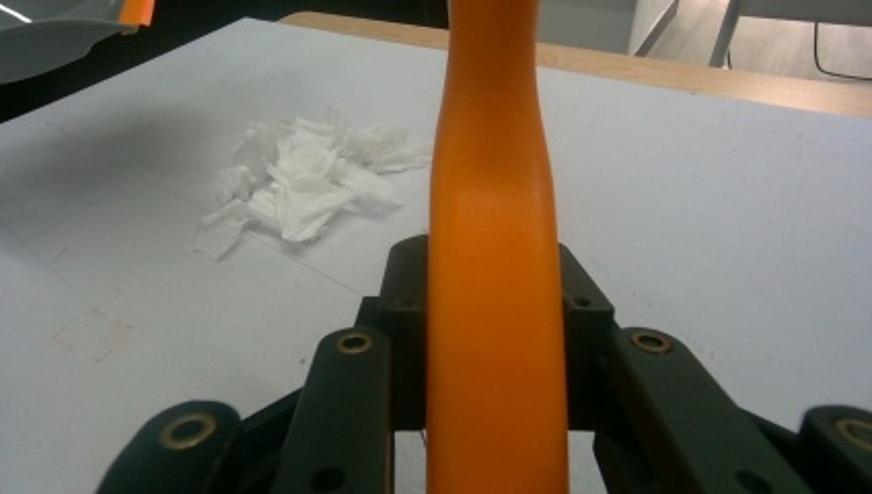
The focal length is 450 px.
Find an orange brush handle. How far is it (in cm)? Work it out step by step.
Pixel: (494, 332)
Edge pixels: (430, 247), (556, 247)
Size in pixels = 556 - 430 = 126 px
Actual size ~ 2.2 cm
Depth = focal length * actual size / size in pixels = 450 * 2.2 / 126 = 7.9 cm
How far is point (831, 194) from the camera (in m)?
0.27
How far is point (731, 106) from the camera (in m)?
0.34
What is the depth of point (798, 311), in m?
0.21
